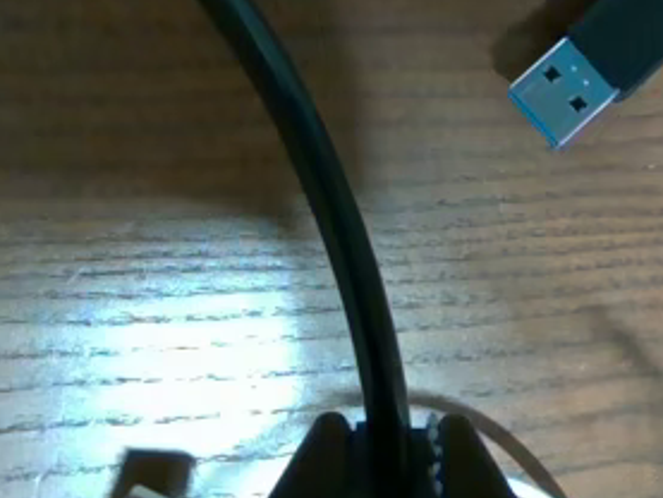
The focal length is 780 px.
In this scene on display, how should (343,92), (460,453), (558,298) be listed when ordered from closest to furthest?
(460,453), (343,92), (558,298)

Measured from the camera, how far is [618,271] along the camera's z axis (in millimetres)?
138

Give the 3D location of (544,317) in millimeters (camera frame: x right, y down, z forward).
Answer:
(38, 12, 138)

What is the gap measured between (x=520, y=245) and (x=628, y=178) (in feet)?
0.073

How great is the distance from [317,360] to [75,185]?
4.7 cm

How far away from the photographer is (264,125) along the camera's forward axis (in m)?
0.117

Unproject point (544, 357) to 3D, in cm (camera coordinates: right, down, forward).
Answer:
(3.9, 2.0, 14.1)

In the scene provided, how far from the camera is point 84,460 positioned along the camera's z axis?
0.131 meters

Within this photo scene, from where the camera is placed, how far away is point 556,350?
0.141m

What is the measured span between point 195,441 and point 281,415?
0.015 metres

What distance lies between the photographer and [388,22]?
0.375ft

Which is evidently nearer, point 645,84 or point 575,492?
point 645,84

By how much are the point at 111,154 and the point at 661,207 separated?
93mm

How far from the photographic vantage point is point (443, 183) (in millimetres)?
125

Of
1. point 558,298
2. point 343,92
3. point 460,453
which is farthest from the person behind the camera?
point 558,298

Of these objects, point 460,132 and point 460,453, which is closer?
point 460,453

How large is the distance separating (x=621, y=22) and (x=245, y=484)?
0.098 m

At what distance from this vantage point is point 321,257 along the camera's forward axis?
0.126 metres

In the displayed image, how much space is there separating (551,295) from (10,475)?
93mm

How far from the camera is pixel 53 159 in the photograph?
0.113m

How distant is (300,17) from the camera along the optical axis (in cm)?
11.2

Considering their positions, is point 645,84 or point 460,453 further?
point 645,84

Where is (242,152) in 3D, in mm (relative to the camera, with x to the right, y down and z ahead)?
(-13, -15, 117)
